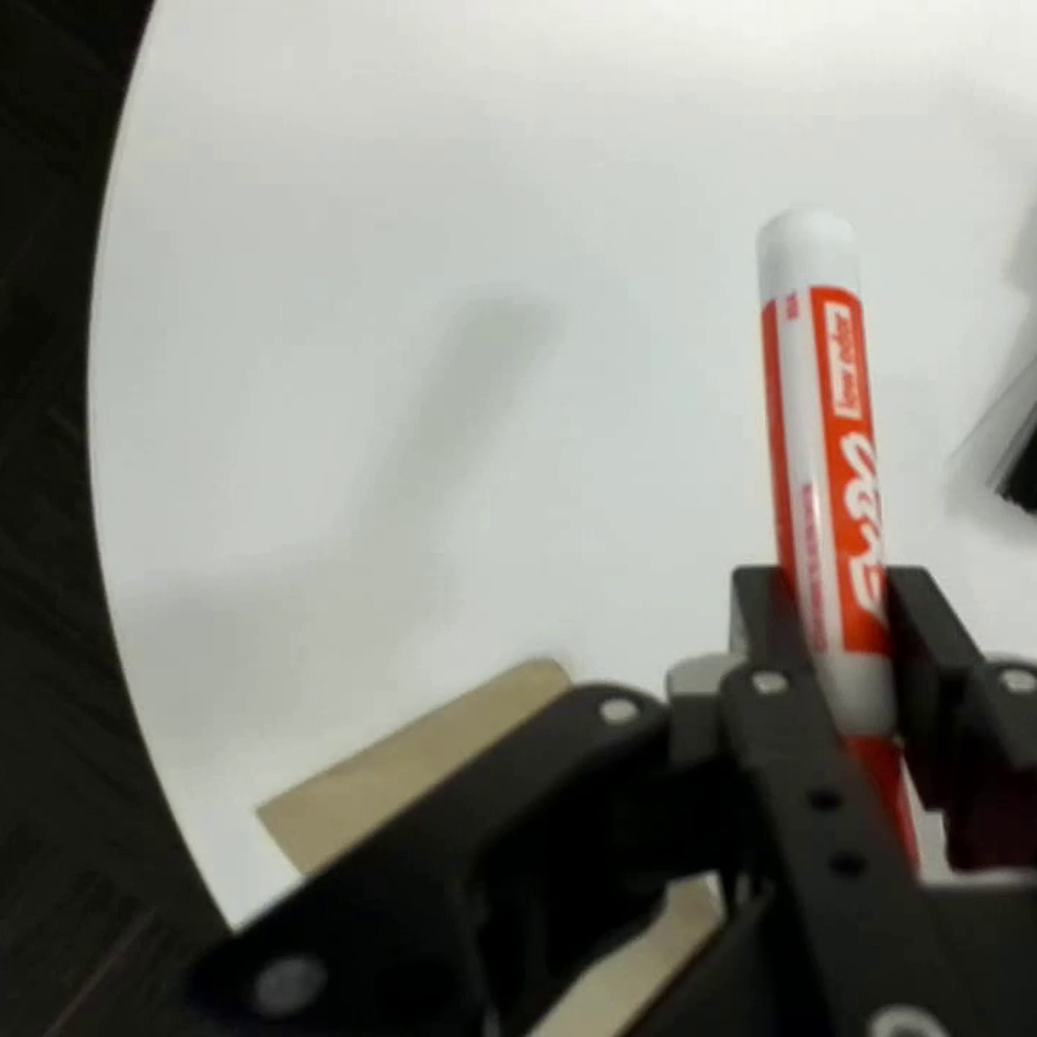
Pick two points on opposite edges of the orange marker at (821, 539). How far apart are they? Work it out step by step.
True span: about 1.6 cm
Edge pixels: (778, 544), (882, 534)
Apparent span = sqrt((882 - 778)^2 + (544 - 534)^2) = 104 px
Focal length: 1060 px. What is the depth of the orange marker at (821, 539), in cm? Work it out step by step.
Depth = focal length * true span / apparent span = 1060 * 1.6 / 104 = 16.3 cm
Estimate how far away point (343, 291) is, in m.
0.265
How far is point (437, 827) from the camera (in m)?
0.100
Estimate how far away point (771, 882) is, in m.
0.090
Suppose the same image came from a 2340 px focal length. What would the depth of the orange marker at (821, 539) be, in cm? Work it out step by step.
Depth = focal length * true span / apparent span = 2340 * 1.6 / 104 = 36.0 cm
